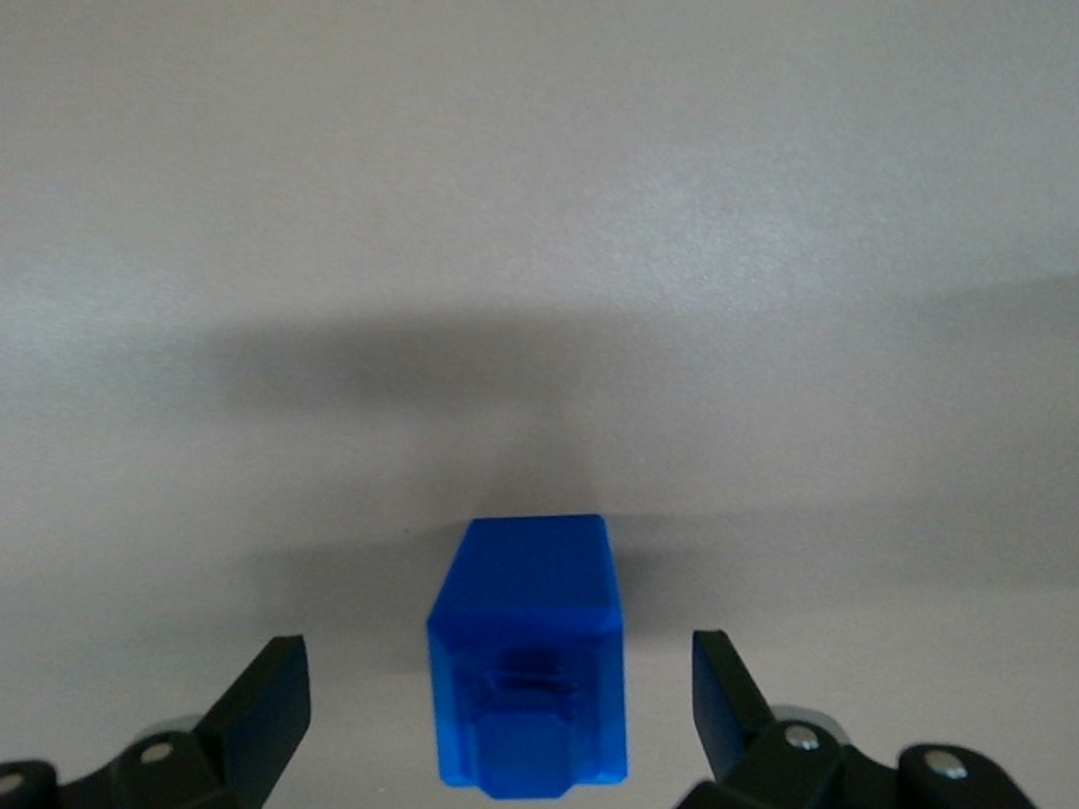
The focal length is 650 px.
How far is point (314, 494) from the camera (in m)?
0.214
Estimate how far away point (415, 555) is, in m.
0.217
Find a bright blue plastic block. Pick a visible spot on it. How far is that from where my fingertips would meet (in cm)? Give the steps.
Where the fingertips would meet: at (506, 628), depth ≈ 15.5 cm
Bright blue plastic block: at (526, 616), depth ≈ 15.1 cm
Forward = object depth − fingertip depth = 15.1 − 15.5 = -0.4 cm
Right of the fingertips ≈ 0.5 cm
Down from the fingertips ≈ -0.4 cm
Total distance = √(forward² + right² + down²) = √((-0.4)² + 0.5² + (-0.4)²) = 0.8 cm
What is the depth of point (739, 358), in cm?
20.5
